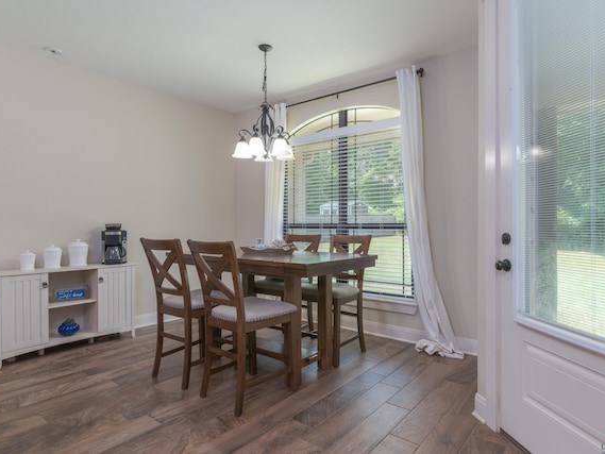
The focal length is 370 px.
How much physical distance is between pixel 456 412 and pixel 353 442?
0.71 meters

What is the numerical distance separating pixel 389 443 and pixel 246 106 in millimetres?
4238

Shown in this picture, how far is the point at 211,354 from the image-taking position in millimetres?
2324

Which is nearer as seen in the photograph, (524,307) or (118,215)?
(524,307)

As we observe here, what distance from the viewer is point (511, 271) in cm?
183

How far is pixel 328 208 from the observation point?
166 inches

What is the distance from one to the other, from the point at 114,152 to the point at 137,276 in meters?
1.38

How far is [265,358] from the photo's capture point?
307 cm

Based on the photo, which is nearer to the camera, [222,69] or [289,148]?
[289,148]

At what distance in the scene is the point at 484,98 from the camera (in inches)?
79.9

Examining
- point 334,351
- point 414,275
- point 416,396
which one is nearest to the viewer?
point 416,396

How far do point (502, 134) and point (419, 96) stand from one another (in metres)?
1.70

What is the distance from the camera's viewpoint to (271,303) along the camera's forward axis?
97.4 inches

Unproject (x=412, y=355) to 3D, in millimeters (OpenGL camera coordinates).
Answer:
(942, -1104, -3119)

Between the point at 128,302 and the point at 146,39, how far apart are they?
2.44 meters

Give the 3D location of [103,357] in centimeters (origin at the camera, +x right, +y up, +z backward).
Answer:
(-167, -110, -312)

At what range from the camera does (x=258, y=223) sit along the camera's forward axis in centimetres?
486

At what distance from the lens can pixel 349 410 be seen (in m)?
2.16

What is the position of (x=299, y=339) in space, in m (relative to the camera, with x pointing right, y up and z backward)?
(-0.02, -0.76, -2.45)

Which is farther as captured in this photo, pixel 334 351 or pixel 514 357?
pixel 334 351

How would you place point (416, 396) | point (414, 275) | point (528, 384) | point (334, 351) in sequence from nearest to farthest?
point (528, 384), point (416, 396), point (334, 351), point (414, 275)

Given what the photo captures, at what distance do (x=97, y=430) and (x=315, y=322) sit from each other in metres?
2.57

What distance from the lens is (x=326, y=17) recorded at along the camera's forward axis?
2.76 m
